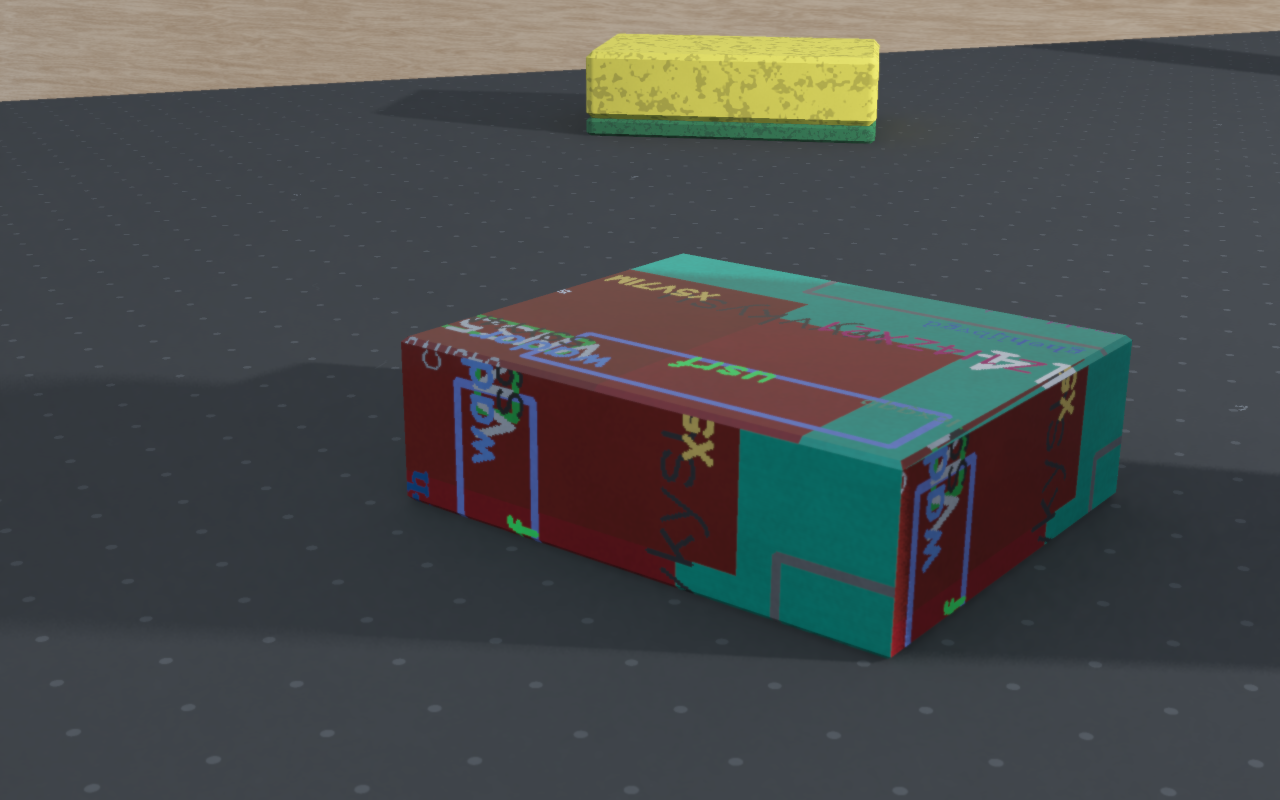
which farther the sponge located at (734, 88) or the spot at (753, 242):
sponge located at (734, 88)
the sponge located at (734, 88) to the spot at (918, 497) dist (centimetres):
38.3
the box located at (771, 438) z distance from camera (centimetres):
20.1
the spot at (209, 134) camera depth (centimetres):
56.9
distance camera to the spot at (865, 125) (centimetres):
55.8
